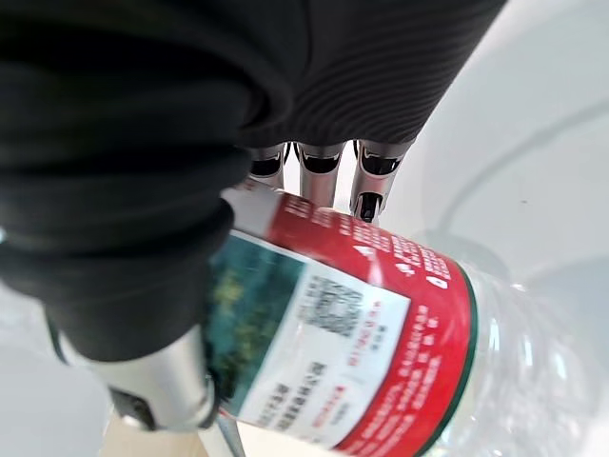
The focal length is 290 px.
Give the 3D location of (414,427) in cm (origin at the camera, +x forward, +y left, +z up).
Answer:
(8.2, -3.4, -5.3)

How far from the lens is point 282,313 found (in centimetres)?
7.4

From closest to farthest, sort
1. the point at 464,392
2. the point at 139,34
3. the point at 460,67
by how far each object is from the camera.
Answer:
the point at 139,34
the point at 460,67
the point at 464,392

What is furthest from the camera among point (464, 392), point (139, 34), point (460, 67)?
point (464, 392)

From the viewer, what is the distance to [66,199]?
42 mm

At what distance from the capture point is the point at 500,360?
8.6 centimetres

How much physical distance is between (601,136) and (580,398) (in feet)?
0.40

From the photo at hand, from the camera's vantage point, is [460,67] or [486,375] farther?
[486,375]

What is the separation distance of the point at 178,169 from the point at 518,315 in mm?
117

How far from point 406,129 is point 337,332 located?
5.9 cm

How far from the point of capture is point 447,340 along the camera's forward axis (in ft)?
0.27

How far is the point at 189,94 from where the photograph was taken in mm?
42

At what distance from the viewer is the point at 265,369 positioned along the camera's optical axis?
74mm

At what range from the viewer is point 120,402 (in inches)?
2.72

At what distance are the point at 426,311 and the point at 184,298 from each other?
0.211 feet

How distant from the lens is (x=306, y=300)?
0.07m

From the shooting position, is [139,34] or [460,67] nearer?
[139,34]

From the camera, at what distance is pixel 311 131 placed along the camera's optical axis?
0.259 feet

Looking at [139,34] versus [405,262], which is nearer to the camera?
[139,34]

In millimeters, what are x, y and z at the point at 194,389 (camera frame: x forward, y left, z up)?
(72, 25, -37)

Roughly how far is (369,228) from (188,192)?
0.214ft

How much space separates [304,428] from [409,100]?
89 millimetres

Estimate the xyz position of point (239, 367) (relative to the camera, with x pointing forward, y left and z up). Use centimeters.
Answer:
(7.5, 1.5, -3.3)
